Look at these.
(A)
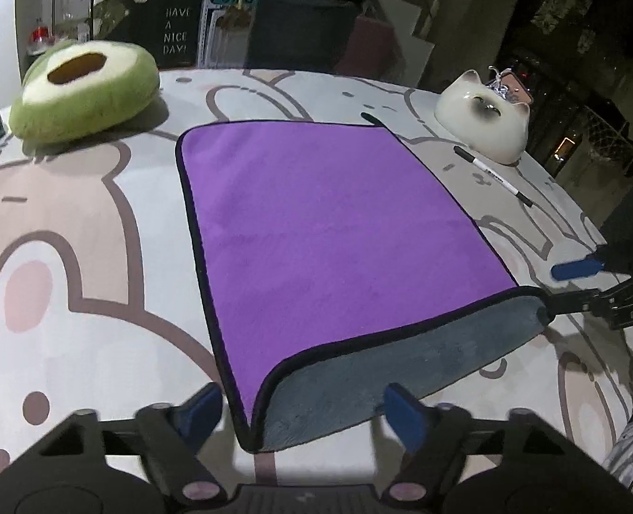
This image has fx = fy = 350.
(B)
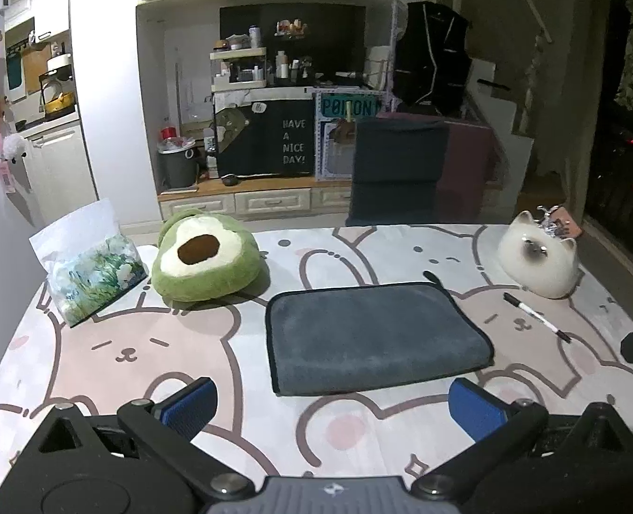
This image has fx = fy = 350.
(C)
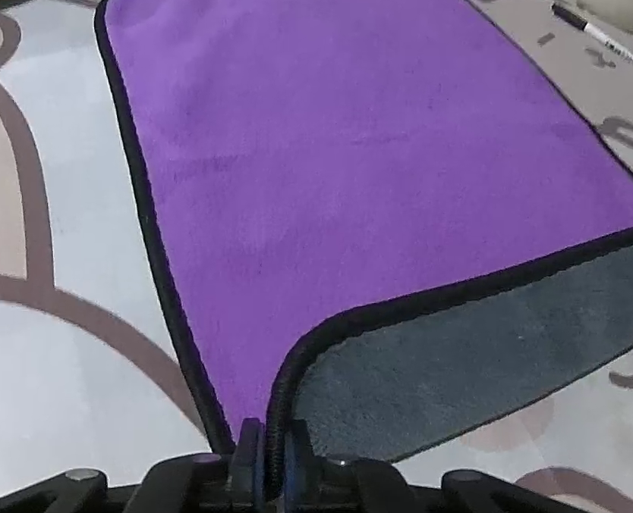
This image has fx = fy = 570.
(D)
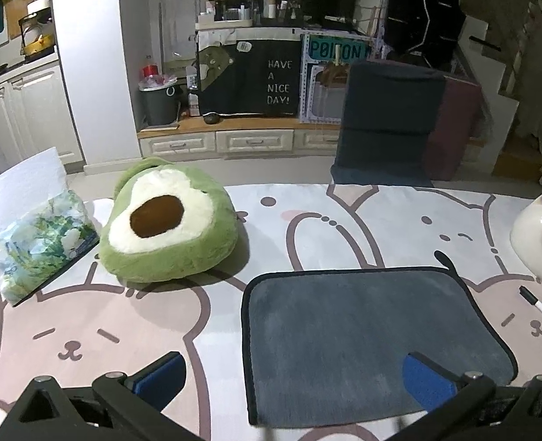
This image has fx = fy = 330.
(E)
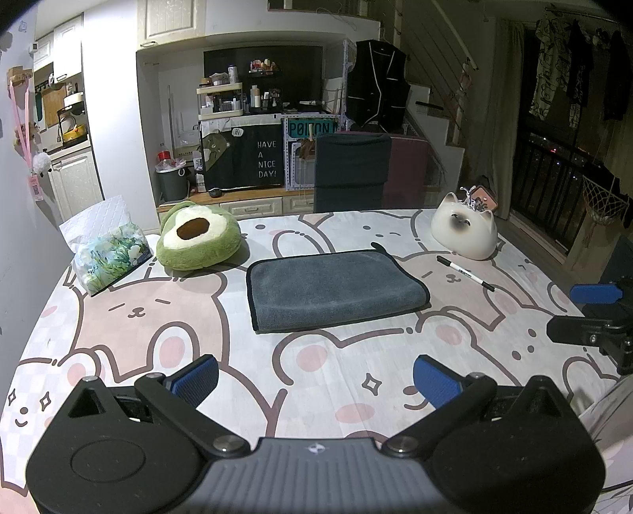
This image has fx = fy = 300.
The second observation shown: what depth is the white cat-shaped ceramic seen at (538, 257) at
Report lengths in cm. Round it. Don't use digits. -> fifty-five centimetres
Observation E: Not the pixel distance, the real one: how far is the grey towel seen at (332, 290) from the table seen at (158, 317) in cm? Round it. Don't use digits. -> thirty-one centimetres
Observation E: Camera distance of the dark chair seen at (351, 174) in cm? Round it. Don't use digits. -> one hundred thirty-four centimetres
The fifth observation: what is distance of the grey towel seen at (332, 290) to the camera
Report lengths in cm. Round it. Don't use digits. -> fifty-two centimetres
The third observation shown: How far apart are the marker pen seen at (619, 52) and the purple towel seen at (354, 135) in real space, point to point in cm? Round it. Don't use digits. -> thirty-five centimetres
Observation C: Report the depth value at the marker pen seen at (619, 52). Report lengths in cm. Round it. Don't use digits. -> forty-six centimetres
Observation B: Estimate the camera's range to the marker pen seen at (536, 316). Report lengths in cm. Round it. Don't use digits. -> fifty-two centimetres
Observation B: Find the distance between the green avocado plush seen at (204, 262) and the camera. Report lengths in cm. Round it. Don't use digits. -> fifty-one centimetres
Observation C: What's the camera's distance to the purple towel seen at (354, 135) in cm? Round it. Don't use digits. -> twenty-nine centimetres
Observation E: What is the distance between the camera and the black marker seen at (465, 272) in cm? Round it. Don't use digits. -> fifty-nine centimetres
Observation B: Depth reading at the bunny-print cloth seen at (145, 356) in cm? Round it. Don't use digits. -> forty-five centimetres
